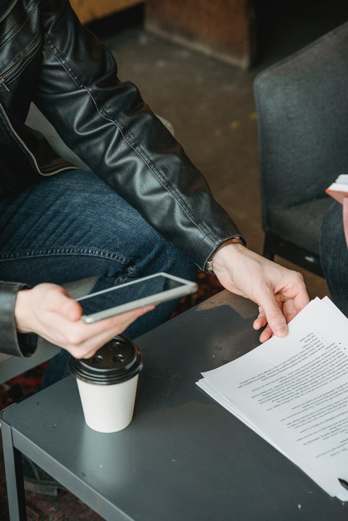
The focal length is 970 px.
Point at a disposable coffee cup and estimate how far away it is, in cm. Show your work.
Position in the image: (109, 384)
Edges: (101, 431), (116, 336)
Size in pixels = √((116 - 101)² + (431 - 336)²) = 96 px
Physical size ≈ 11.8 cm
Depth = focal length × physical size / size in pixels = 970 × 11.8 / 96 = 119.2 cm
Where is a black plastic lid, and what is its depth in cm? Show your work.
Position in the image: (109, 363)
Edges: (72, 373), (141, 354)
Size in pixels = √((141 - 72)² + (373 - 354)²) = 72 px
Physical size ≈ 8.7 cm
Depth = focal length × physical size / size in pixels = 970 × 8.7 / 72 = 117.2 cm
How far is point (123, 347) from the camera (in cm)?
123.2
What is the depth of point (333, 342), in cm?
135.8
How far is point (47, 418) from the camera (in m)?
1.268
